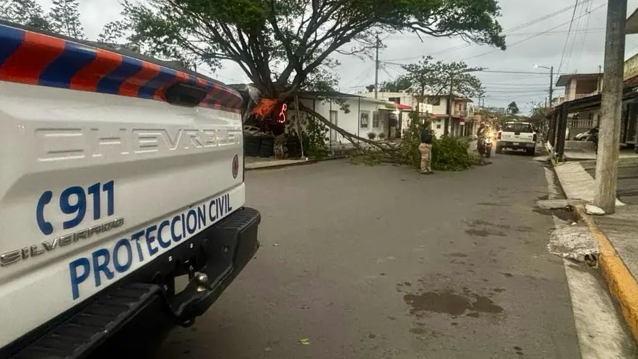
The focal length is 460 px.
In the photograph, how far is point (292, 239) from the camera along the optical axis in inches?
238

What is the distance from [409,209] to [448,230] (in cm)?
163

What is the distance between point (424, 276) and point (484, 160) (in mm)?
17845

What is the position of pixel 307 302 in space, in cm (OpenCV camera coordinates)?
(-10, 106, 396)

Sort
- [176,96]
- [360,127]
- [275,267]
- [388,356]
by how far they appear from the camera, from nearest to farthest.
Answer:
[176,96] < [388,356] < [275,267] < [360,127]

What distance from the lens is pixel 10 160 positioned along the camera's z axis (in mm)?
1372

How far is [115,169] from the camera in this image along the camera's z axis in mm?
1882

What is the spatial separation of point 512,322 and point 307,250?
8.24ft

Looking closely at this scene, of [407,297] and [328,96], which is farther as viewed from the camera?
[328,96]

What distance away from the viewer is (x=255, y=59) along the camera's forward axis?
19043 millimetres

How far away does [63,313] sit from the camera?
5.21ft

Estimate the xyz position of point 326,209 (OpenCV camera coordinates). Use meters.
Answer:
(0.13, 0.53, 8.19)

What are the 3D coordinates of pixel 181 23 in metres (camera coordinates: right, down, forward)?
(-5.21, -5.91, 17.41)

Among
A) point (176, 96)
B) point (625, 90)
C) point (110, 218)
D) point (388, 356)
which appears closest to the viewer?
point (110, 218)

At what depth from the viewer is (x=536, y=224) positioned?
7470 mm

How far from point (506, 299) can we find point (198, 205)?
2.97 meters

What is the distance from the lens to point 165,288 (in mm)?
2432

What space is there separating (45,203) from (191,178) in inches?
43.5

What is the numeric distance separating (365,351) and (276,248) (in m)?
2.60

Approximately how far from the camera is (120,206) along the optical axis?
194 centimetres

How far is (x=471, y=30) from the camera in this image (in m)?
19.4

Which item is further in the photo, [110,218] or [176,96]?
[176,96]

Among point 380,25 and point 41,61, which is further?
point 380,25
